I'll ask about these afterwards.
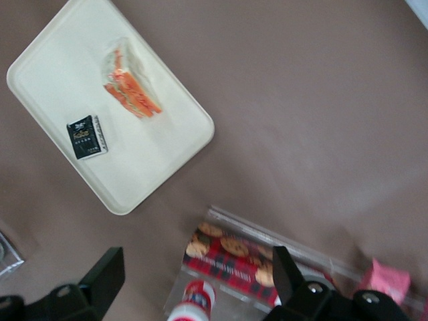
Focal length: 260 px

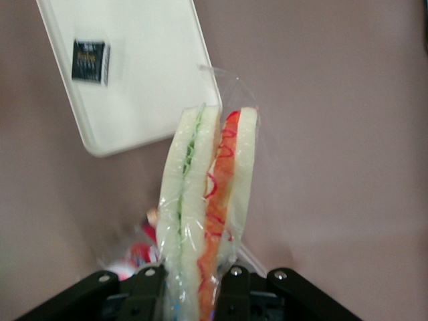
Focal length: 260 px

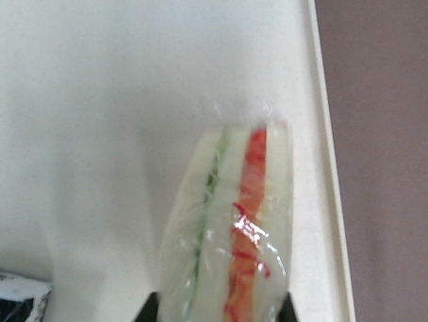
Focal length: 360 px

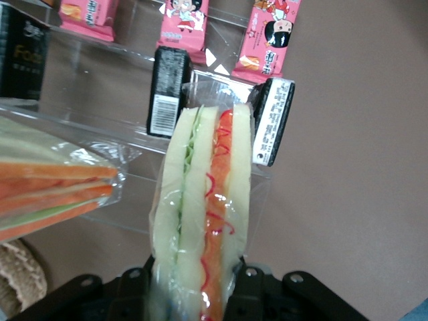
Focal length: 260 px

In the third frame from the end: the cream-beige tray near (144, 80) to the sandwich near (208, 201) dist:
388 mm
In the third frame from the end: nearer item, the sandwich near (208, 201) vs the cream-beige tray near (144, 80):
The sandwich
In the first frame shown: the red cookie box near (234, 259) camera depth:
366 mm
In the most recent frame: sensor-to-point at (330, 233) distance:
388 mm
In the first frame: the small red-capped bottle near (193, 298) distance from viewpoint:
353 mm
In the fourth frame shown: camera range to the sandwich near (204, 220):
118 mm
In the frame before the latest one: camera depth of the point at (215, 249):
134 mm
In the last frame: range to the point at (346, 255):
394 mm
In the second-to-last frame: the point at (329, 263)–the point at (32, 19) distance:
217 mm
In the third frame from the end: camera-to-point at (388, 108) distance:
447 mm
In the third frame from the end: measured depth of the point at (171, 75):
459 mm
